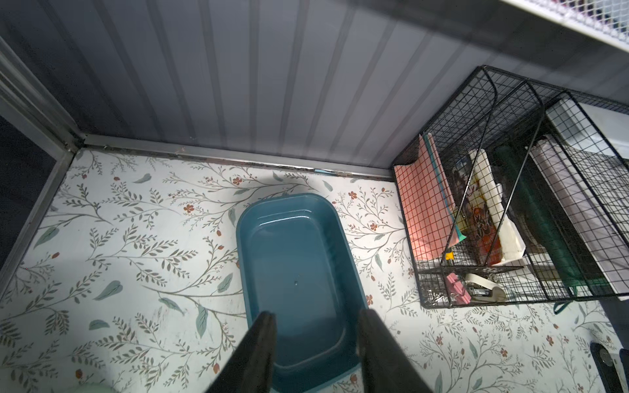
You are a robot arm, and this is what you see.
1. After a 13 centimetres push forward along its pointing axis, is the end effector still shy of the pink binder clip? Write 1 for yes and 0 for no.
1
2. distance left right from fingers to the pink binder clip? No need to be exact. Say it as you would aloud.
Right twenty-six centimetres.
